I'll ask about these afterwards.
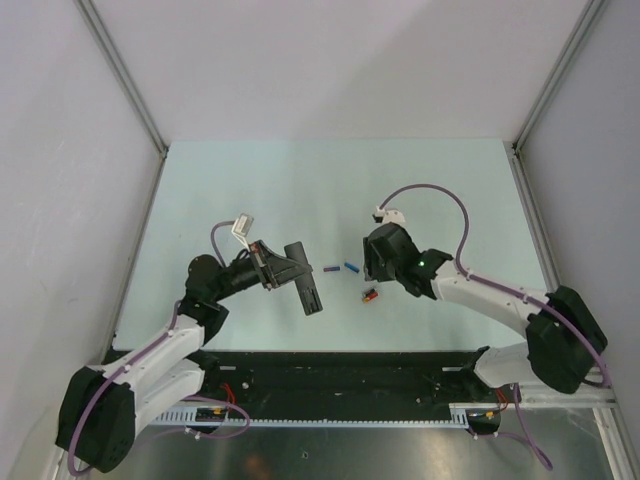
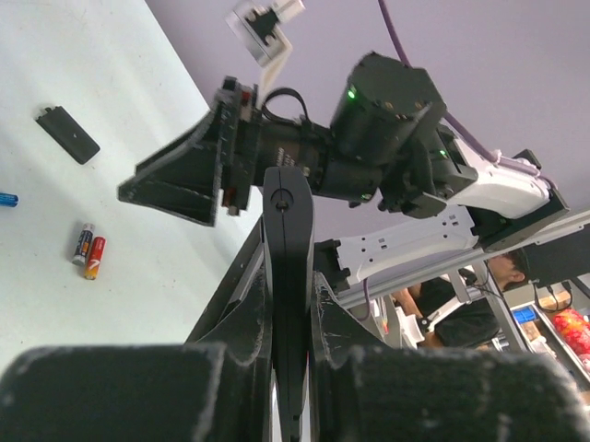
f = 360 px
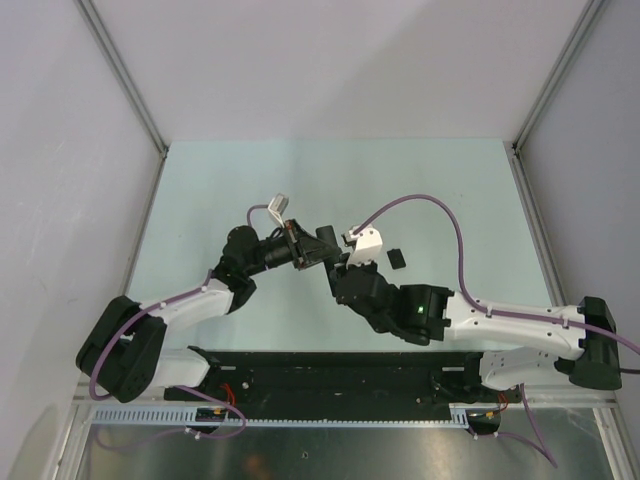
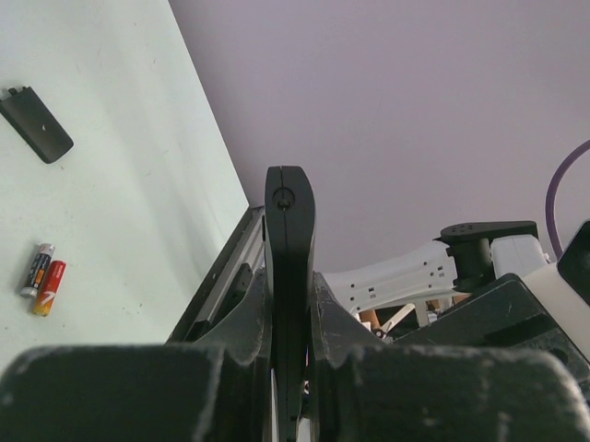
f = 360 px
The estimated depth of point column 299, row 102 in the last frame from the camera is 27.4 in.
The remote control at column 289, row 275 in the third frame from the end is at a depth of 3.8 in.
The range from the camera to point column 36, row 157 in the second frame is 12.9 in.
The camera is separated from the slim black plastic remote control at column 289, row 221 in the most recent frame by 3.7 in.
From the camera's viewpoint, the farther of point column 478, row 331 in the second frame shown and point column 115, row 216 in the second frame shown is point column 478, row 331 in the second frame shown.
